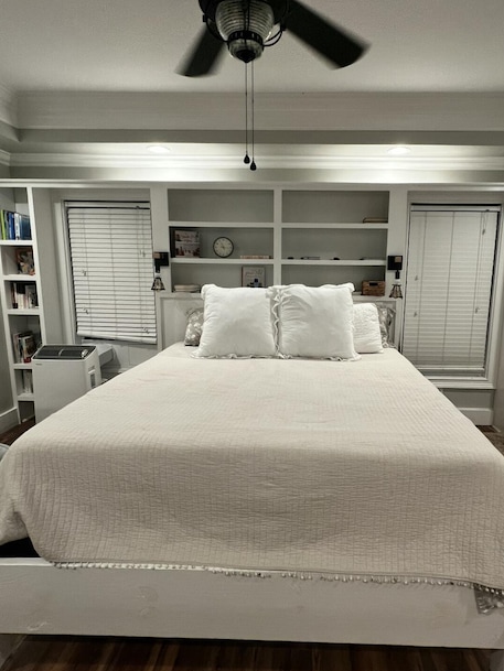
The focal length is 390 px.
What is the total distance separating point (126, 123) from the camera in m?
2.94

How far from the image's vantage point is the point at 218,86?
2.64 metres

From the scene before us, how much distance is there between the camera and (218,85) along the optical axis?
262 centimetres

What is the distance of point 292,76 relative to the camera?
242 centimetres

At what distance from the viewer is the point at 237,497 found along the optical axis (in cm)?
125

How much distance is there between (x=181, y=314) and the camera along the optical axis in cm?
331

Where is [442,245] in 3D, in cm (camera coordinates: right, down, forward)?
(163, -77, 316)

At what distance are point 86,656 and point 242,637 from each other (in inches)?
23.4

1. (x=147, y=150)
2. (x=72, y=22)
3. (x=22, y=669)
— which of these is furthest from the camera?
(x=147, y=150)

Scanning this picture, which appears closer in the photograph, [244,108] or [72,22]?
[72,22]

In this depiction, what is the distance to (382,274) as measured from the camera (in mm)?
3245

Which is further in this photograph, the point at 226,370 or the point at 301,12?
the point at 226,370

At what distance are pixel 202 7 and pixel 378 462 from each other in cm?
154

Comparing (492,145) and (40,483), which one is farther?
(492,145)

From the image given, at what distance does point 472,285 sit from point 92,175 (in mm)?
3347

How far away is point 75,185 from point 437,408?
3016 mm

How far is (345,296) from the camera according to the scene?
8.48 ft

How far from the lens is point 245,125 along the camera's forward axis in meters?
2.81

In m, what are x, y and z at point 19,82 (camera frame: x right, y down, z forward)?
(-1.53, -1.69, 2.76)

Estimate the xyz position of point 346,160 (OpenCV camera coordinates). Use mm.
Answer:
(772, -1410, 3058)

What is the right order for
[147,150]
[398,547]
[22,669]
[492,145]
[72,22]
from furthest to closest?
[147,150] → [492,145] → [72,22] → [22,669] → [398,547]

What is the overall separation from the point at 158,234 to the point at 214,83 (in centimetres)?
119

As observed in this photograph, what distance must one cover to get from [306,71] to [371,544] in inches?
99.6
